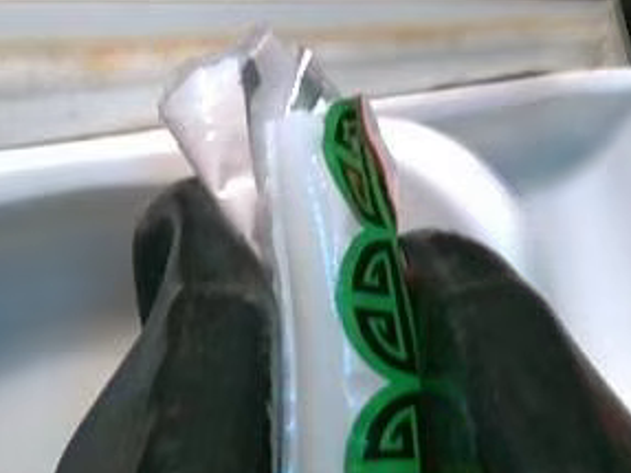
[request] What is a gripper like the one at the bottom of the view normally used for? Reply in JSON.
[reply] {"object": "gripper", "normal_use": "grasping and holding objects"}
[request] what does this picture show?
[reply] A wrist-camera view of dark gripper fingers around a white plastic packet with green and black decoration, over a white surface.
[request] how far away is the white packet located at column 330, row 394 from the camera in this shot
Report lengths in millimetres. Roughly is fine. Use a full sentence.
[reply] Relative to the camera, the white packet located at column 330, row 394 sits at a depth of 73 mm.
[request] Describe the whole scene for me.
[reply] Two dark gripper fingers are holding a shiny white plastic packet with a green and black scalloped pattern along one side. Behind it is a white, basin-like surface with a rounded white object partly hidden by the packet. A pale strip with brownish, rust-like staining runs along the top, and the image is fairly blurry.
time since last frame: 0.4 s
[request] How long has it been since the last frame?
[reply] It has been 0.4 s since the last frame.
